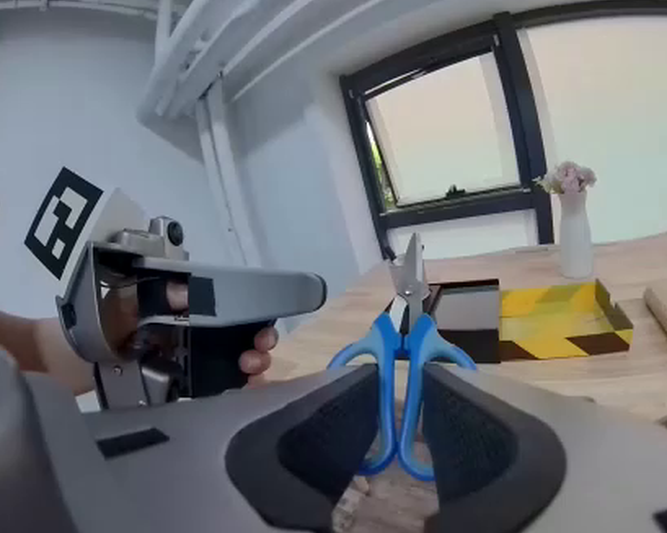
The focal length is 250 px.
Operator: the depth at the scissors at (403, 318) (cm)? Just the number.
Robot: 12.7
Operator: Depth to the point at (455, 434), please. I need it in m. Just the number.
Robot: 0.076
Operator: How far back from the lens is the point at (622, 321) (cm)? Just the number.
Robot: 24.1
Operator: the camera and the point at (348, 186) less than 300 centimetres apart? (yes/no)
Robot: Yes
